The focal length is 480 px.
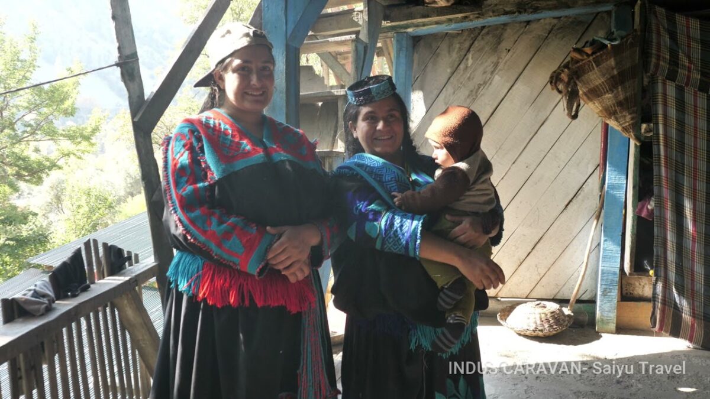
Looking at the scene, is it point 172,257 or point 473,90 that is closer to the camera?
point 172,257

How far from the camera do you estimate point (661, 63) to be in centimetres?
280

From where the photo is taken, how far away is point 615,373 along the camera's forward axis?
10.4 feet

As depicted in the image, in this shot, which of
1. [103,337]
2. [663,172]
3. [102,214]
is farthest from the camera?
[102,214]

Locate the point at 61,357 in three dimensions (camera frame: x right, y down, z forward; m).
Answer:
(-1.12, 0.60, 1.84)

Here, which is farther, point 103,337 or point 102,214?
point 102,214

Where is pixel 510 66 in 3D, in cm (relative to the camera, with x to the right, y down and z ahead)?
(126, -108, 389)

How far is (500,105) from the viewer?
3.97 meters

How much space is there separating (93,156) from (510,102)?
5674 centimetres

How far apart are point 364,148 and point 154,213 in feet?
3.06

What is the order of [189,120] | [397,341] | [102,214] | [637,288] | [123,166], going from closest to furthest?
[189,120] → [397,341] → [637,288] → [102,214] → [123,166]

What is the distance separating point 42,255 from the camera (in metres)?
6.74

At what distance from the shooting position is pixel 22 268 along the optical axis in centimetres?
1461

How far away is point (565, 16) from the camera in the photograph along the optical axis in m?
3.71

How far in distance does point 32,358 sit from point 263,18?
1531 millimetres

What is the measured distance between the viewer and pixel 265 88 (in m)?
1.48

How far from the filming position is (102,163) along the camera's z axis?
38.7 m

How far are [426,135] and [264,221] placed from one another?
25.1 inches

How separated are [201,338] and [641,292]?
146 inches

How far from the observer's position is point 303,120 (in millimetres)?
4676

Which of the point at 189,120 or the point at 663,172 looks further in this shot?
the point at 663,172

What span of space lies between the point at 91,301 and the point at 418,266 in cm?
129

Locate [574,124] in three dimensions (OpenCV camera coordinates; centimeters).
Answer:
(176, -60, 386)
